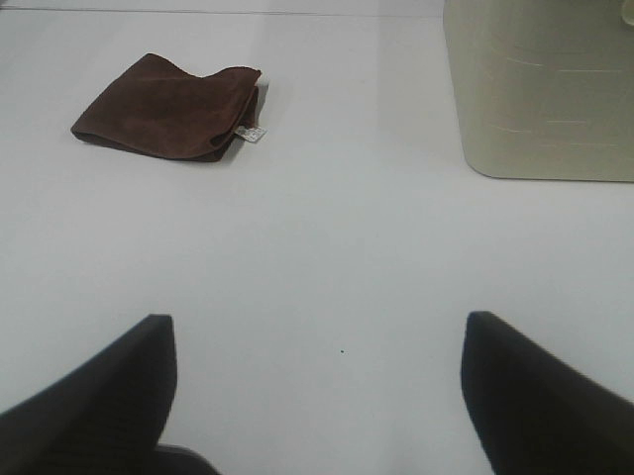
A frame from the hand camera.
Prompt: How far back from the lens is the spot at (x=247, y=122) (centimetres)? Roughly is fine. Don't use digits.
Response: Fifty-five centimetres.

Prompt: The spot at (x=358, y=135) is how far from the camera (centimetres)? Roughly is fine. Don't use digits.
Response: Fifty-four centimetres.

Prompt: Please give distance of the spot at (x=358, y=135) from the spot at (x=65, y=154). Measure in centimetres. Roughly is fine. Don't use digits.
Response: Thirty-one centimetres.

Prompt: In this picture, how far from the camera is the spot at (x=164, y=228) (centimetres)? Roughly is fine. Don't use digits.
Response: Forty-seven centimetres.

